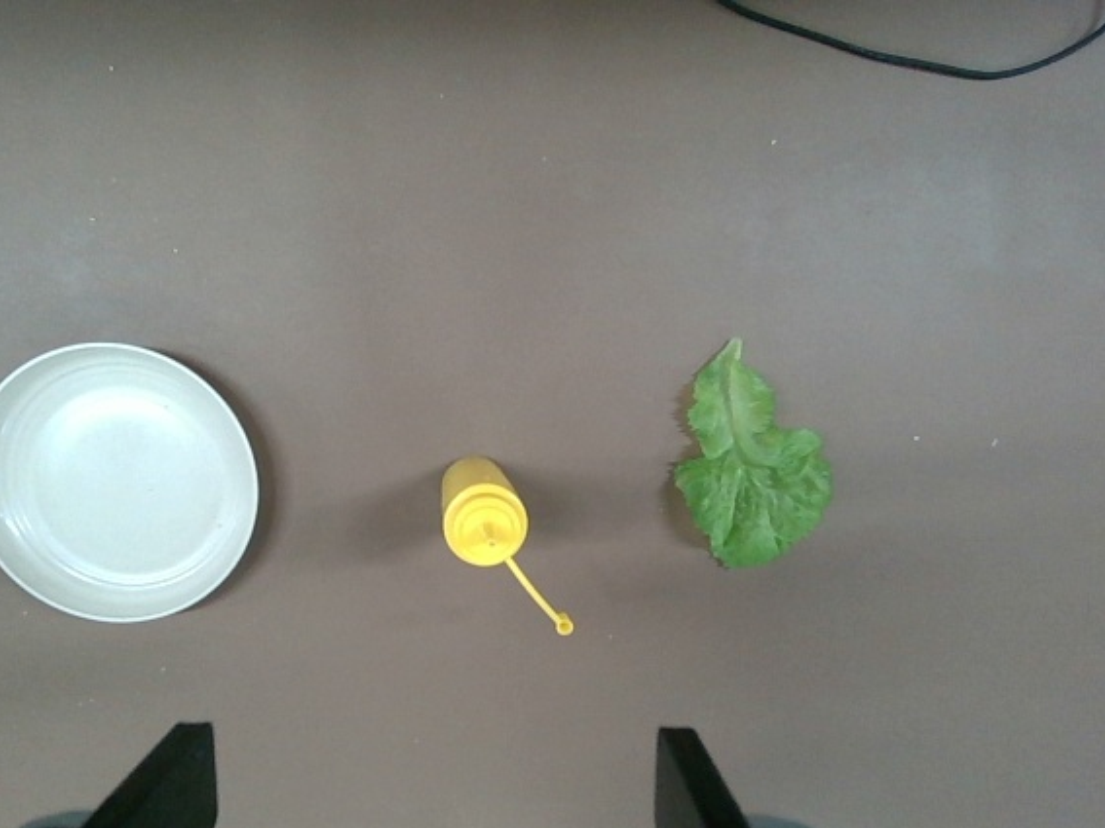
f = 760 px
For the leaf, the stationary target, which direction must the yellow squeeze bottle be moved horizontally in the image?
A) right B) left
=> A
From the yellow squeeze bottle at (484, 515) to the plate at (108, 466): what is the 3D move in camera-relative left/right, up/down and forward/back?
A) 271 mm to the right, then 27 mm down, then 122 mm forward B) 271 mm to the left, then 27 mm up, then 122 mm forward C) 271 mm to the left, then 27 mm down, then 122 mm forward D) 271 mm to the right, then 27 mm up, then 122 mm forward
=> B
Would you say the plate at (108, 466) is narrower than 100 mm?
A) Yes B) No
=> B
